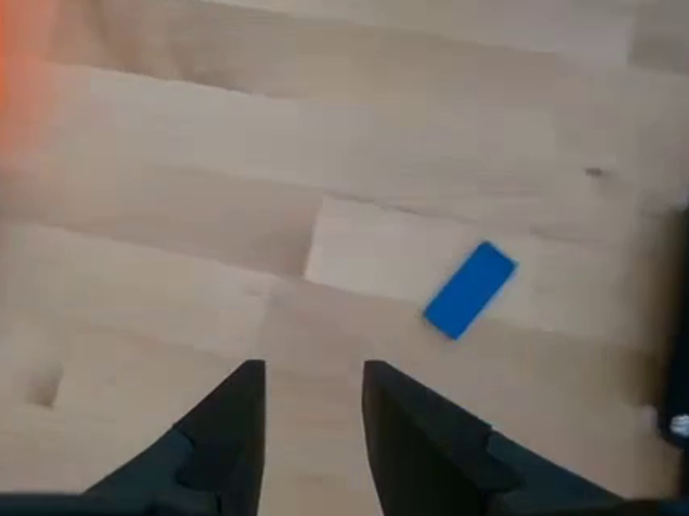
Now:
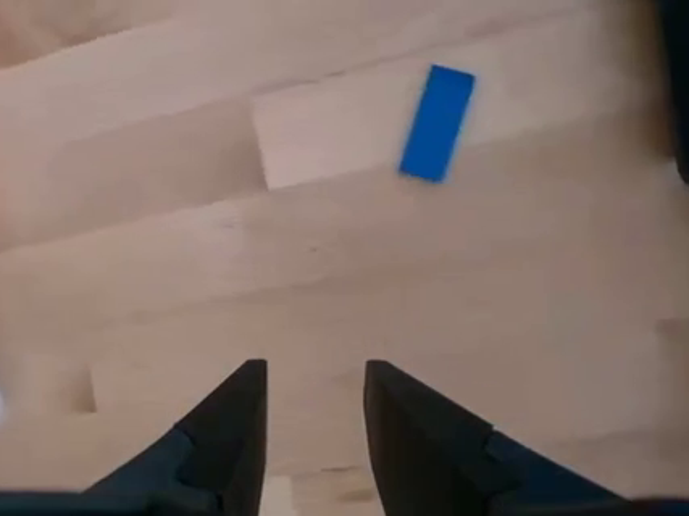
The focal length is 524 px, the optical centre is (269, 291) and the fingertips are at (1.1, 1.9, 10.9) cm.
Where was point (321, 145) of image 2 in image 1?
[365, 263]
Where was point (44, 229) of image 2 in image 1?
[86, 222]
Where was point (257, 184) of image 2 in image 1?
[295, 270]
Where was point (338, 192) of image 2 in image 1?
[362, 309]
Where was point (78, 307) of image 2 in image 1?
[82, 304]
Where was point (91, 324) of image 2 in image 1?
[86, 325]
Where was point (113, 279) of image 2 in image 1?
[127, 294]
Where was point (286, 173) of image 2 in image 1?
[324, 272]
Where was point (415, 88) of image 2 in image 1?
[464, 252]
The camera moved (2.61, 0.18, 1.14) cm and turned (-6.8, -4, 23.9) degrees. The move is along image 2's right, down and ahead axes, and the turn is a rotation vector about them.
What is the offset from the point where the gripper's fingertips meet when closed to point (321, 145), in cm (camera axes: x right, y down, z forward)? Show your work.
In image 1: (365, 263)
Lens distortion: small
Corrected for the turn = (365, 263) rotated by (6.8, 4, -23.9) degrees = (371, 155)
Parallax in x = 371 − 321 = 50 px
Pixels from centre = 371 − 269 = 102 px
Depth = (focal length × move right − pixels from centre × move ahead) ÷ parallax = (524 × 2.61 − 102 × 1.14) ÷ 50 = (1367.64 − 116.28) ÷ 50 = 1251.36 ÷ 50 = 25.0 cm
Right of the camera = (x − centre x) × depth ÷ focal length = (321 − 269) × 25.0 ÷ 524 = 2.5 cm
Down from the camera = (y − centre y) × depth ÷ focal length = (145 − 291) × 25.0 ÷ 524 = -7.0 cm
From the fingertips = (right, down, depth) − fingertips = (2.5, -7.0, 25.0) − (1.1, 1.9, 10.9) = (1.4, -8.9, 14.1) cm
Between the fingers? no
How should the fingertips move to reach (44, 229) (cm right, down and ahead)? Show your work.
In image 1: (86, 222)
Lens distortion: small
Corrected for the turn = (86, 222) rotated by (6.8, 4, -23.9) degrees = (98, 234)
Parallax in x = 98 − 44 = 54 px
Pixels from centre = 98 − 269 = -171 px
Depth = (focal length × move right − pixels from centre × move ahead) ÷ parallax = (524 × 2.61 − (-171) × 1.14) ÷ 54 = (1367.64 − (-194.94)) ÷ 54 = 1562.58 ÷ 54 = 28.9 cm
Right of the camera = (x − centre x) × depth ÷ focal length = (44 − 269) × 28.9 ÷ 524 = -12.4 cm
Down from the camera = (y − centre y) × depth ÷ focal length = (229 − 291) × 28.9 ÷ 524 = -3.4 cm
From the fingertips = (right, down, depth) − fingertips = (-12.4, -3.4, 28.9) − (1.1, 1.9, 10.9) = (-13.5, -5.3, 18.0) cm
Between the fingers? no
